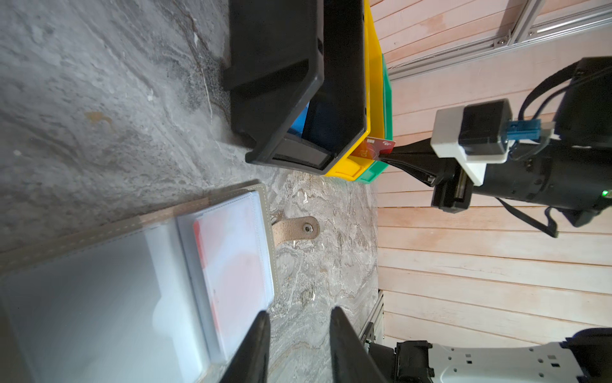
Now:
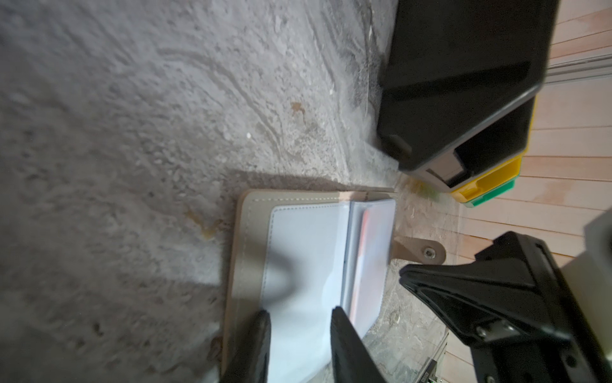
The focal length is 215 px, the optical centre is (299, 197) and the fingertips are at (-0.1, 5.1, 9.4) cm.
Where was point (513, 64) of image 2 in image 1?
[299, 62]
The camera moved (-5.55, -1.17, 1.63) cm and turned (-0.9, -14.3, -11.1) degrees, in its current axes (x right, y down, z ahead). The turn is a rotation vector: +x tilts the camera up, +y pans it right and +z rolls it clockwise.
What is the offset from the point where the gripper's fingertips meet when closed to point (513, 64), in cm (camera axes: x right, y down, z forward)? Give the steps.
Same point in image 1: (299, 62)
Lens distortion: small
Corrected for the turn = (299, 62) rotated by (0.9, 14.3, 11.1) degrees = (382, 59)
Disparity in x = 382 - 513 = -131 px
Pixels from centre = 382 - 299 = 83 px
Depth = (focal length * move right - pixels from centre * move ahead) / disparity = (215 * (-5.55) - 83 * 1.63) / (-131) = (-1193.25 - 135.29) / (-131) = -1328.54 / (-131) = 10.1 cm
Right of the camera ≈ 10.1 cm
Down from the camera ≈ -5.9 cm
Offset = (right, down, depth) - fingertips = (10.1, -5.9, 10.1) - (-0.1, 5.1, 9.4) = (10.2, -11.0, 0.7) cm
Between the fingers? no
